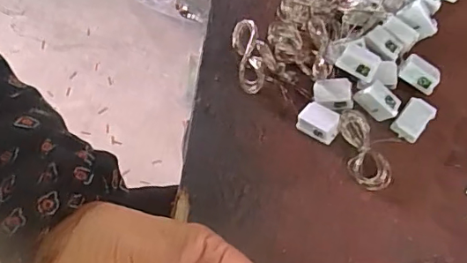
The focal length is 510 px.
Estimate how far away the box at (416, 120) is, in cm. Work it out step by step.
Edge pixels: (427, 102), (400, 139)
Physical size ≈ 3.1 cm
Apparent size = sqrt((427 - 400)^2 + (139 - 102)^2) = 46 px
Depth = focal length * physical size / apparent size = 510 * 3.1 / 46 = 34.4 cm
